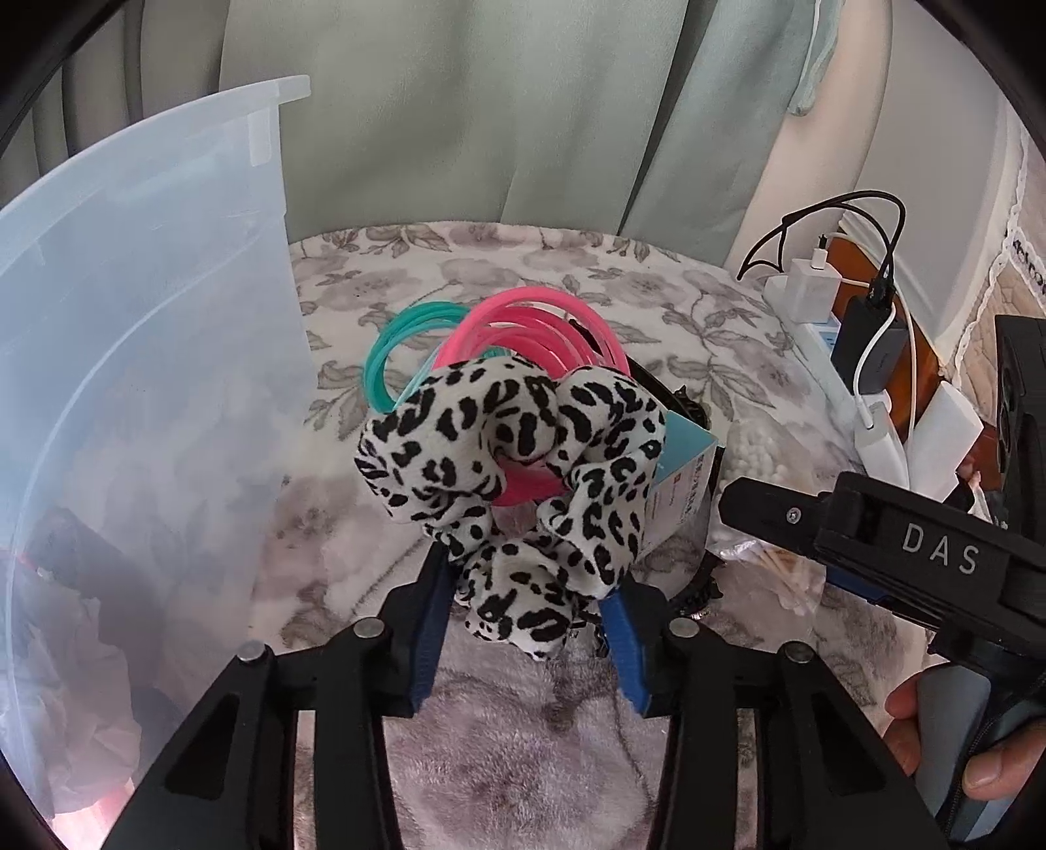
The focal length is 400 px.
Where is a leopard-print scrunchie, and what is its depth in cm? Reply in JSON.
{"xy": [426, 458], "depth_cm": 8.3}
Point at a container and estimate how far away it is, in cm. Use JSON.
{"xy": [190, 467], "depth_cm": 9.6}
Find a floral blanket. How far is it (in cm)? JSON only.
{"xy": [557, 762], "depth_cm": 10.9}
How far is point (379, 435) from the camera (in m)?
0.09
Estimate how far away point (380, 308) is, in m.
0.25
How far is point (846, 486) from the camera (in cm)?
6.9
